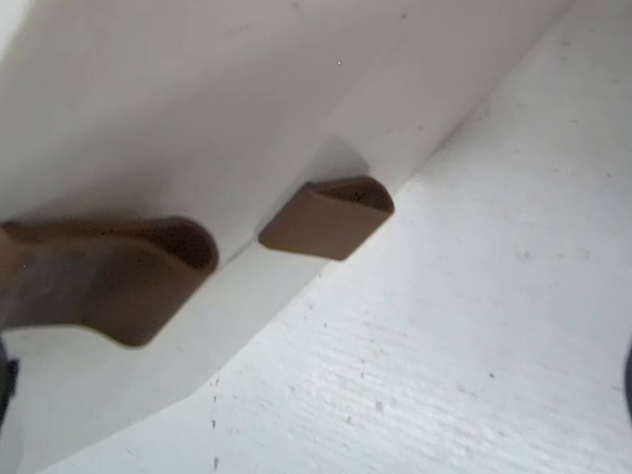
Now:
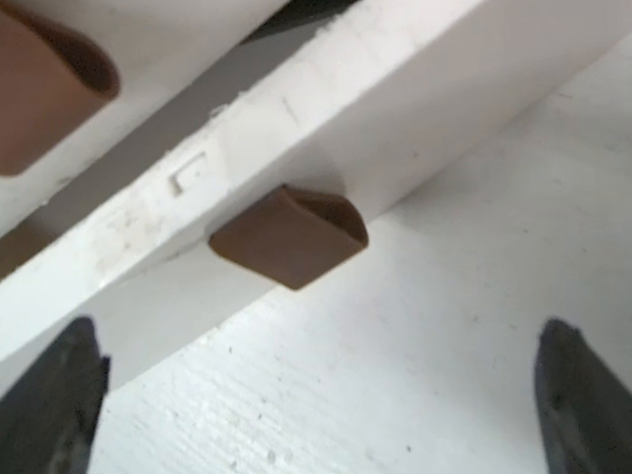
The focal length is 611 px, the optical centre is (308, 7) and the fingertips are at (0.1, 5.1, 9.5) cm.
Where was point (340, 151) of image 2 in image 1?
[357, 137]
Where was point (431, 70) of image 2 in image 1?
[424, 69]
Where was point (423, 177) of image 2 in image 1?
[438, 140]
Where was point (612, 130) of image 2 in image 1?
[612, 65]
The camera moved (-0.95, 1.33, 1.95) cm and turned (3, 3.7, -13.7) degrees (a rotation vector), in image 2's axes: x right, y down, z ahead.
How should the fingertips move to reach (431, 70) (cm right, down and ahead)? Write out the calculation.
Match in image 1: (424, 69)
Lens distortion: small
Corrected for the turn = (424, 69) rotated by (-3, -3.7, 13.7) degrees = (363, 122)
Parallax in x = 363 - 431 = -68 px
Pixels from centre = 363 - 308 = 55 px
Depth = (focal length × move right - pixels from centre × move ahead) / parallax = (611 × (-0.95) - 55 × 1.95) / (-68) = (-580.45 - 107.25) / (-68) = -687.7 / (-68) = 10.1 cm
Right of the camera = (x - centre x) × depth / focal length = (431 - 308) × 10.1 / 611 = 2.0 cm
Down from the camera = (y - centre y) × depth / focal length = (70 - 7) × 10.1 / 611 = 1.0 cm
From the fingertips = (right, down, depth) - fingertips = (2.0, 1.0, 10.1) - (0.1, 5.1, 9.5) = (1.9, -4.1, 0.6) cm
Would the fingertips close on that exact spot? no
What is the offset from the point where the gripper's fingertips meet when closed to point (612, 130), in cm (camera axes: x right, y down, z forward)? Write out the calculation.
Match in image 1: (612, 65)
Lens distortion: small
Corrected for the turn = (612, 65) rotated by (-3, -3.7, 13.7) degrees = (542, 160)
Parallax in x = 542 - 612 = -70 px
Pixels from centre = 542 - 308 = 234 px
Depth = (focal length × move right - pixels from centre × move ahead) / parallax = (611 × (-0.95) - 234 × 1.95) / (-70) = (-580.45 - 456.3) / (-70) = -1036.75 / (-70) = 14.8 cm
Right of the camera ≈ 7.4 cm
Down from the camera ≈ 2.8 cm
From the fingertips = (right, down, depth) - fingertips = (7.4, 2.8, 14.8) - (0.1, 5.1, 9.5) = (7.3, -2.3, 5.3) cm
Would the fingertips close on that exact spot? no
